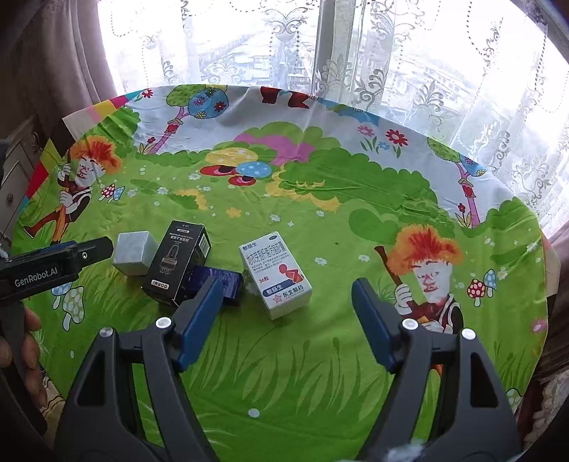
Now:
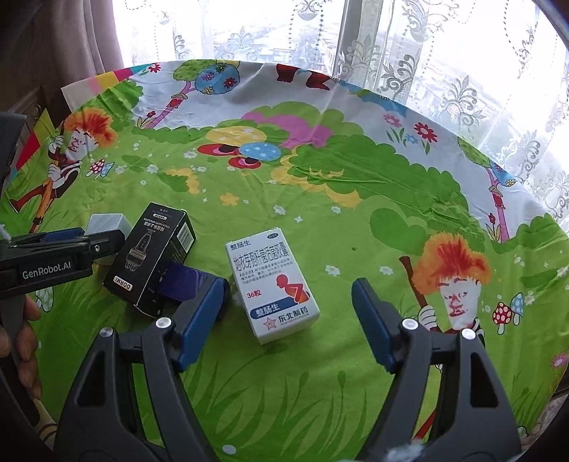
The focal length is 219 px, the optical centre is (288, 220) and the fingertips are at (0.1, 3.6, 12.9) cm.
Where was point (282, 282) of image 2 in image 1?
[282, 269]
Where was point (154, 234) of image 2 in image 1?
[181, 245]
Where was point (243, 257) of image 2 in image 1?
[253, 254]
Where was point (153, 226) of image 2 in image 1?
[179, 239]
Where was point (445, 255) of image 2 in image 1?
[416, 243]
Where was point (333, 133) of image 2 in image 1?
[315, 148]
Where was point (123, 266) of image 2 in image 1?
[158, 271]
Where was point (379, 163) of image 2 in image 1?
[355, 171]
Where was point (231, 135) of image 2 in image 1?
[227, 156]
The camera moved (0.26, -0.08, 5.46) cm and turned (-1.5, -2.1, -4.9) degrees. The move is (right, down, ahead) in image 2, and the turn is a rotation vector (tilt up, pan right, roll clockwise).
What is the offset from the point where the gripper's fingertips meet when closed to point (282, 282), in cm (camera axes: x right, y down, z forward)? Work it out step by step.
Match in image 1: (282, 269)
Lens distortion: small
Without the rotation = (282, 269) rotated by (1.5, 2.1, 4.9) degrees = (286, 263)
Disparity in y = 263 − 282 = -19 px
Pixels from centre = 263 − 220 = 43 px
Depth = (focal length × move down − pixels from centre × move ahead) / disparity = (219 × (-0.08) − 43 × 5.46) / (-19) = (-17.52 − 234.78) / (-19) = -252.3 / (-19) = 13.3 cm
Right of the camera = (x − centre x) × depth / focal length = (282 − 288) × 13.3 / 219 = -0.4 cm
Down from the camera = (y − centre y) × depth / focal length = (282 − 220) × 13.3 / 219 = 3.8 cm
Offset = (right, down, depth) − fingertips = (-0.4, 3.8, 13.3) − (0.1, 3.6, 12.9) = (-0.5, 0.2, 0.4) cm
Would the fingertips close on that exact spot? yes
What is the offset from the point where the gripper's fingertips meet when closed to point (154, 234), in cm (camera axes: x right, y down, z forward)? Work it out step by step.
Match in image 1: (181, 245)
Lens distortion: too large to triangulate
Depth by eye ≈ 14.0 cm
Right of the camera ≈ -9.9 cm
Down from the camera ≈ 1.1 cm
Offset = (right, down, depth) − fingertips = (-9.9, 1.1, 14.0) − (0.1, 3.6, 12.9) = (-10.0, -2.5, 1.1) cm
Would the fingertips close on that exact spot? no
